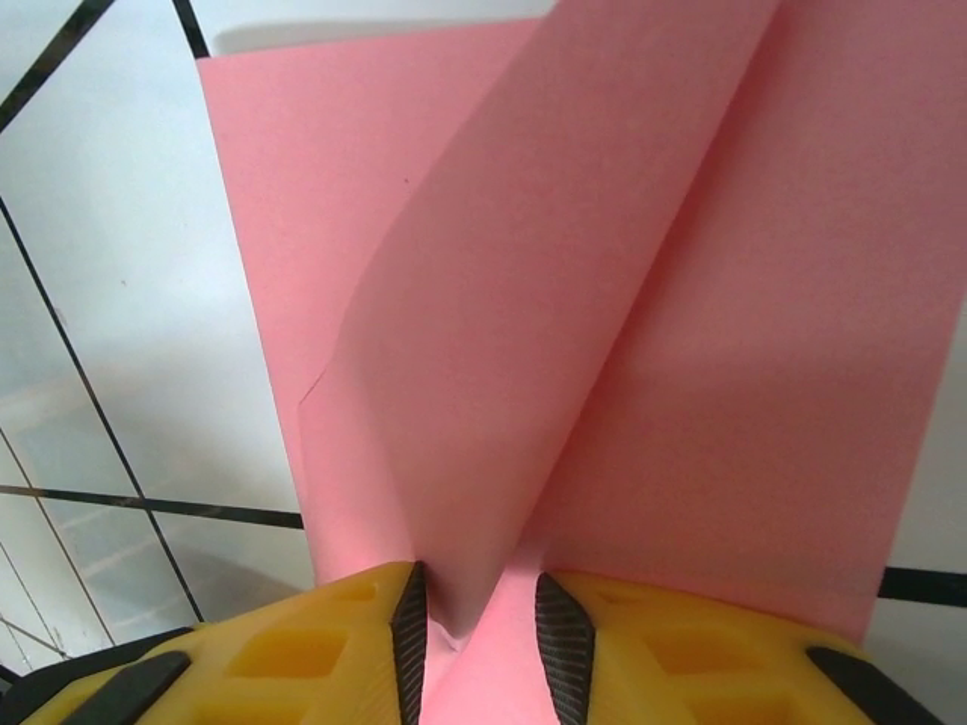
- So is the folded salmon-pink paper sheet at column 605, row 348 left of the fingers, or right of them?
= right
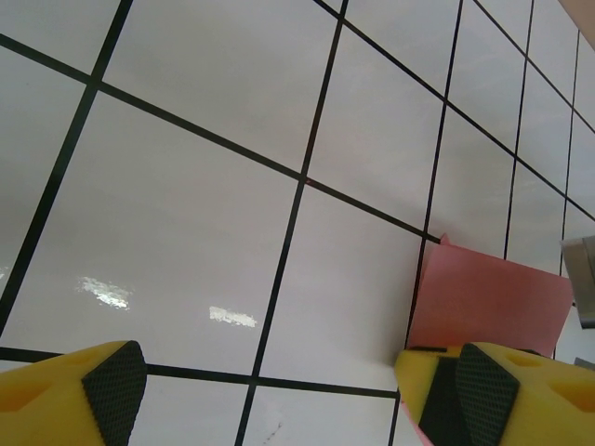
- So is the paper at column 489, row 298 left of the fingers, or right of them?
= right
